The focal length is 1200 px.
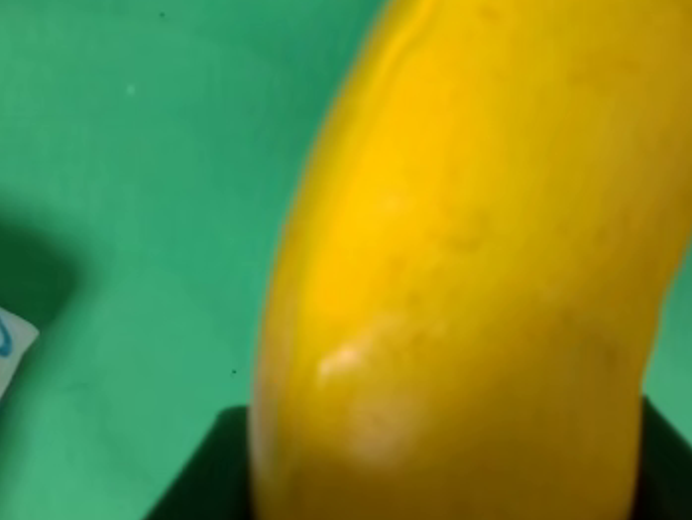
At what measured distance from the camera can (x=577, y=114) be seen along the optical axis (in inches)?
3.26

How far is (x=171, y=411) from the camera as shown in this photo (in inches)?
10.81

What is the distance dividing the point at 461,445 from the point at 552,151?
0.070 ft

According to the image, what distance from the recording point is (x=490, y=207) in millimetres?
83

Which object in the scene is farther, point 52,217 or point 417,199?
point 52,217

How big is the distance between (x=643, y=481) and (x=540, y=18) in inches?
1.51

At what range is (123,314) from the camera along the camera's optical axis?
0.273 m

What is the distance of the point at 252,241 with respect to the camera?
272mm

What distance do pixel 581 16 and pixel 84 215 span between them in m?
0.202

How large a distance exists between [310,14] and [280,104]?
0.069ft

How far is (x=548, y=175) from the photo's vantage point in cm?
8.3

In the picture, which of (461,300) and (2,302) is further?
(2,302)

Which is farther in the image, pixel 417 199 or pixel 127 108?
pixel 127 108

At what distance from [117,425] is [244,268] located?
0.147 ft

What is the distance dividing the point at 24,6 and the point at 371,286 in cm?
20.4

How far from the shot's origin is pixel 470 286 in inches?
3.28

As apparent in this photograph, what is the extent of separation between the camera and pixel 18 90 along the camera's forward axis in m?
0.268

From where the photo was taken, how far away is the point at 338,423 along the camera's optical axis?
3.40 inches

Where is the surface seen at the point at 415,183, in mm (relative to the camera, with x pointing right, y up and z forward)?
(5, 5, 84)

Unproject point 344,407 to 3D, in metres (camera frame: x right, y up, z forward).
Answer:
(0.000, -0.010, 0.086)

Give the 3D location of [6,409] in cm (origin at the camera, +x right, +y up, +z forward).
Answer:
(-7.5, -3.3, 27.4)
